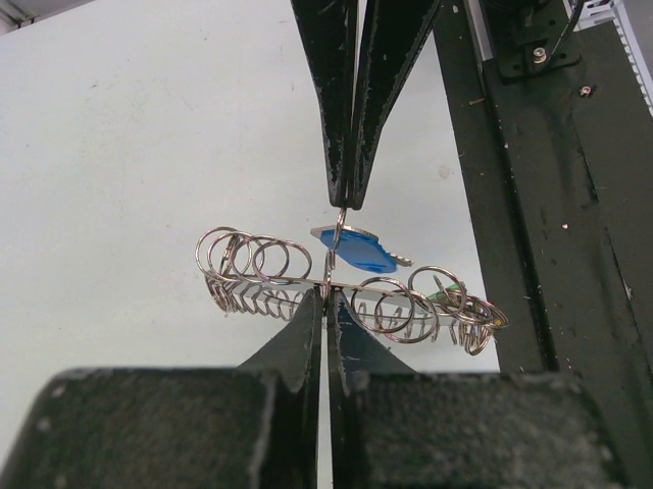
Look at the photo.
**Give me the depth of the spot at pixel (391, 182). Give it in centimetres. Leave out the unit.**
39.4

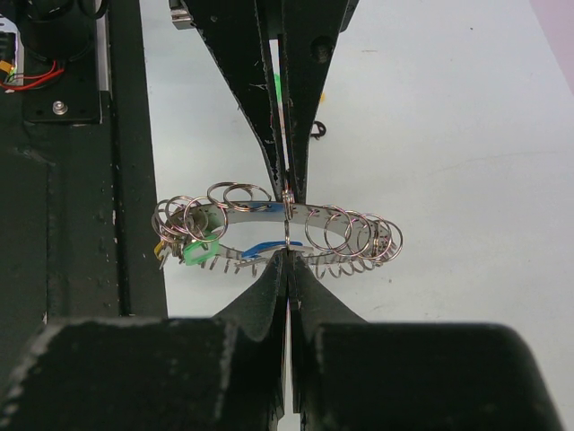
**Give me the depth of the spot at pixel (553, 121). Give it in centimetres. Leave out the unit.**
57.0

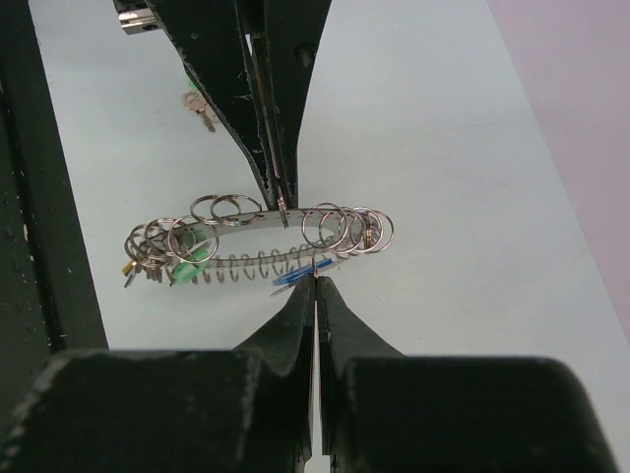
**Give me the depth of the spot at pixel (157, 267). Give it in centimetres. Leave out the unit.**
22.3

